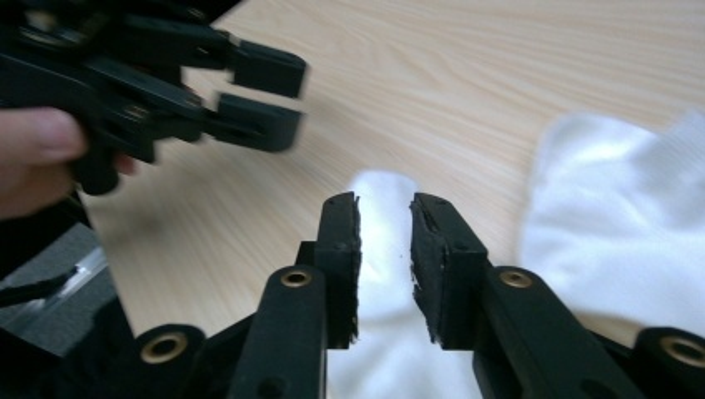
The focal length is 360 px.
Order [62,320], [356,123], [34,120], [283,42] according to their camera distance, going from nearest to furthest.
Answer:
1. [34,120]
2. [356,123]
3. [283,42]
4. [62,320]

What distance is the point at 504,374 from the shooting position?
0.213 feet

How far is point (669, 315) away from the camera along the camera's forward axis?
12.8 centimetres

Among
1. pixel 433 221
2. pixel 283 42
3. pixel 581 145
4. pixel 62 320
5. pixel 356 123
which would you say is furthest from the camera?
pixel 62 320

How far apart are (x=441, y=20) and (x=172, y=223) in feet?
0.818

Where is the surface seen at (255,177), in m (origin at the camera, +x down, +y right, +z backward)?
(-0.015, -0.066, -0.248)

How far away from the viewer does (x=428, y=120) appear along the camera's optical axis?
0.745ft

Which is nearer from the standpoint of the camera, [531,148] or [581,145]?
[581,145]

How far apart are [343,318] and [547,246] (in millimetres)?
112

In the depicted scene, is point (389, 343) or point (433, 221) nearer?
point (433, 221)

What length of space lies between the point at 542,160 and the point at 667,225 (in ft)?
0.184

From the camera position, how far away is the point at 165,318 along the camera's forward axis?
0.676 feet

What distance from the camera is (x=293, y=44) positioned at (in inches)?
12.97

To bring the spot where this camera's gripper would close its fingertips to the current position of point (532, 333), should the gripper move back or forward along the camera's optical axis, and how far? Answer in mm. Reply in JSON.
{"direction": "back", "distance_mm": 59}

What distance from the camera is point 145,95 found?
0.146m

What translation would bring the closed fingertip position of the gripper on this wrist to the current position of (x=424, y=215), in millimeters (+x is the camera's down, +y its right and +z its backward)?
(-3, 9, 25)

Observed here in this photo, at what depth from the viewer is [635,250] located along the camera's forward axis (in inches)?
5.61

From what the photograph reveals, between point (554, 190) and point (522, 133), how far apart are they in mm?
54

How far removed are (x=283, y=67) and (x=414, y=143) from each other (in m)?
0.088

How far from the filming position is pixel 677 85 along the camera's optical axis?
7.34 inches

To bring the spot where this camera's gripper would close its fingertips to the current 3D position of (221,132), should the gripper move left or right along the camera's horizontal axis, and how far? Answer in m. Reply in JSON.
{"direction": "left", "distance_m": 0.067}

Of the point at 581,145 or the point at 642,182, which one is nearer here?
the point at 642,182

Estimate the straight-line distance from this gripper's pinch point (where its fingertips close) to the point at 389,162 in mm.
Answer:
111

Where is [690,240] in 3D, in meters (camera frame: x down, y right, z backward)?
(0.016, 0.129, -0.136)

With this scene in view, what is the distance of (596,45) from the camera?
0.714ft

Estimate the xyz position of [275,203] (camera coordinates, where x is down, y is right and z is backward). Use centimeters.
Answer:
(0.3, -4.8, -22.9)
